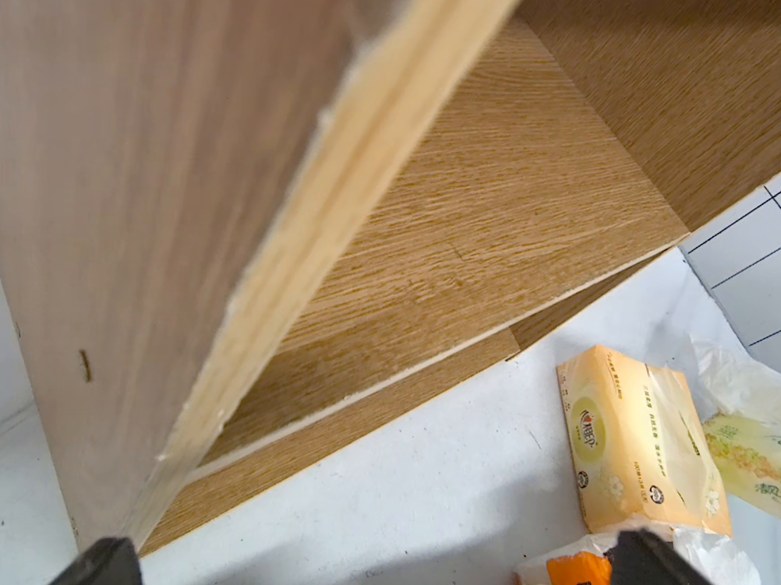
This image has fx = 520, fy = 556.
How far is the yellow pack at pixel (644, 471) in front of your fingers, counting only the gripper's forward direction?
Still 189 millimeters.

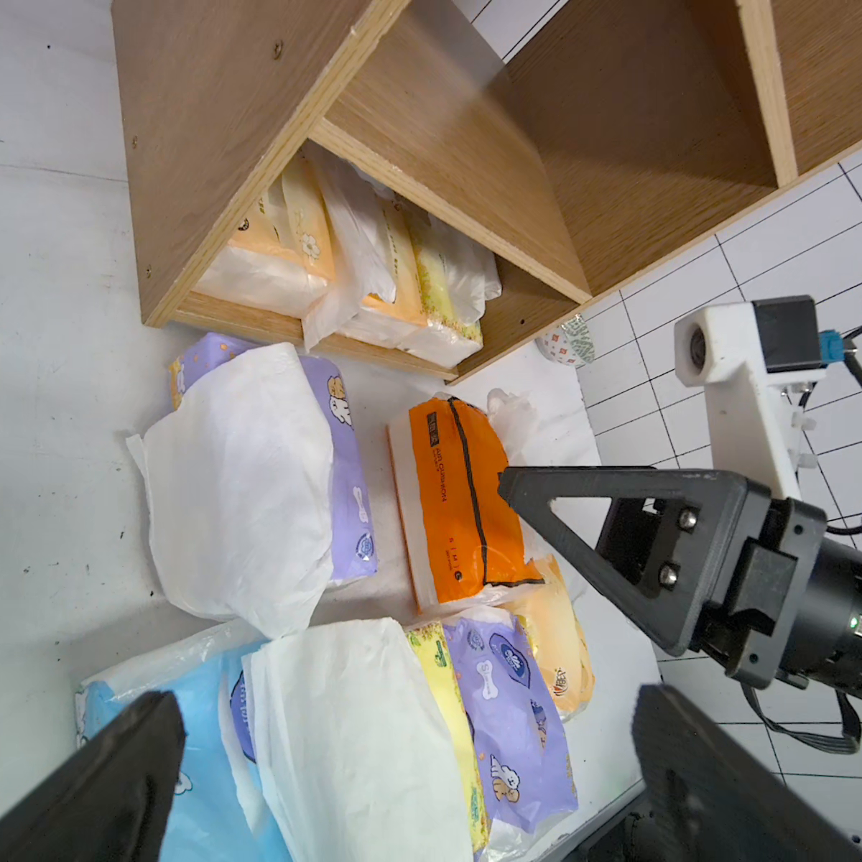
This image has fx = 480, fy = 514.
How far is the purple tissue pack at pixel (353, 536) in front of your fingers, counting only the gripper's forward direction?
Still 165 millimeters.

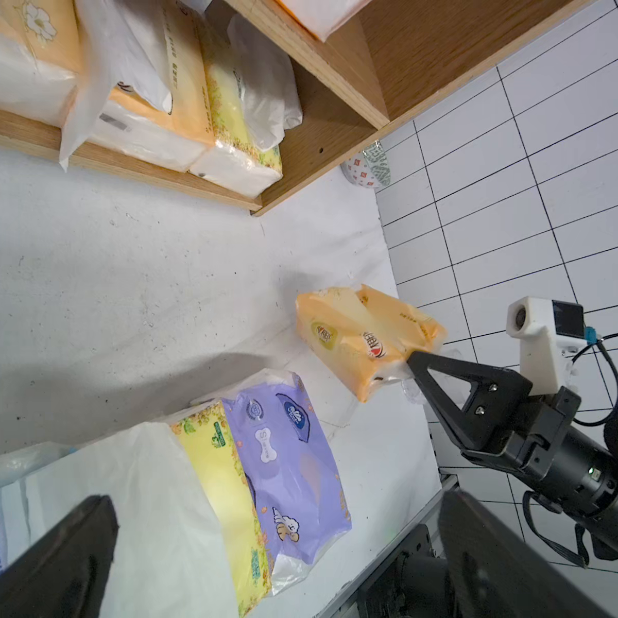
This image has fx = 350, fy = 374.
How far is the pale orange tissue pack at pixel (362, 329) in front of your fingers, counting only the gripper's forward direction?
Still 202 millimeters.

